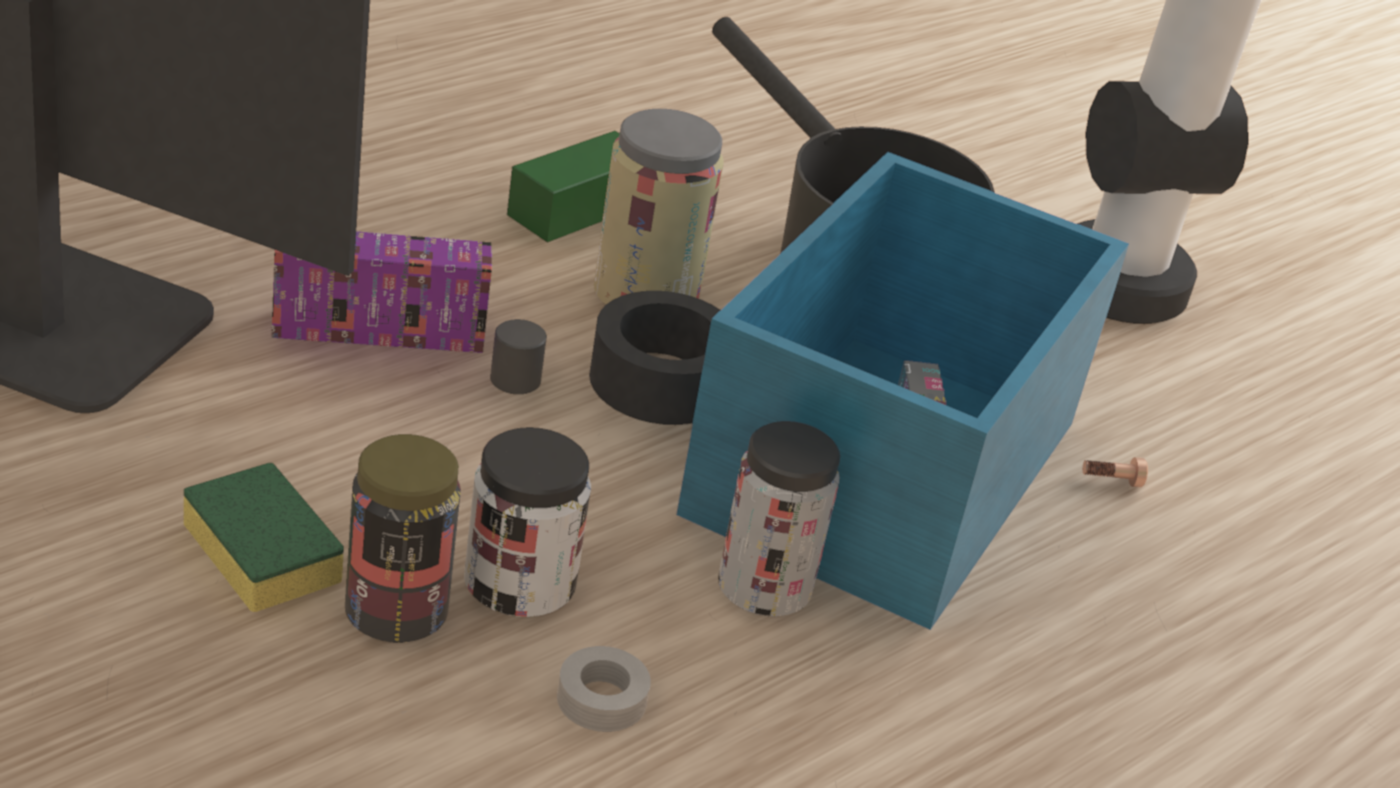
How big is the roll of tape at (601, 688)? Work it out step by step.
Actual size ≈ 5.6 cm
Edges: (559, 681), (647, 696)
Size in pixels = sqrt((647 - 559)^2 + (696 - 681)^2) = 89 px
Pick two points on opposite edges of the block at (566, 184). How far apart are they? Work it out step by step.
Actual size ≈ 6.9 cm
Edges: (555, 151), (582, 228)
Size in pixels = sqrt((582 - 555)^2 + (228 - 151)^2) = 82 px
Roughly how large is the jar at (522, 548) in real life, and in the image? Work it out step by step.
Actual size ≈ 12.5 cm
Edges: (512, 615), (541, 428)
Size in pixels = sqrt((541 - 512)^2 + (615 - 428)^2) = 189 px
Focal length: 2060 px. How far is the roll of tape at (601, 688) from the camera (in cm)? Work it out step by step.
Distance from the camera = focal length * actual size / size in pixels = 2060 * 5.6 / 89 = 129.6 cm
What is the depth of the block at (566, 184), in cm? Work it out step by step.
Distance from the camera = focal length * actual size / size in pixels = 2060 * 6.9 / 82 = 173.3 cm
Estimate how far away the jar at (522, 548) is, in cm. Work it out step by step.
Distance from the camera = focal length * actual size / size in pixels = 2060 * 12.5 / 189 = 136.2 cm
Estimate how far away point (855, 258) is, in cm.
159.1
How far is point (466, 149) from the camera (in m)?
1.847
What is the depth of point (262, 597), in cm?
131.8
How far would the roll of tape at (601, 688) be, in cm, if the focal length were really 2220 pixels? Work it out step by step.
Distance from the camera = focal length * actual size / size in pixels = 2220 * 5.6 / 89 = 139.7 cm
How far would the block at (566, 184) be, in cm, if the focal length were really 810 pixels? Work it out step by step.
Distance from the camera = focal length * actual size / size in pixels = 810 * 6.9 / 82 = 68.2 cm
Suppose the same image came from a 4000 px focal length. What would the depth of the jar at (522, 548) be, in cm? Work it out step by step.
Distance from the camera = focal length * actual size / size in pixels = 4000 * 12.5 / 189 = 264.6 cm
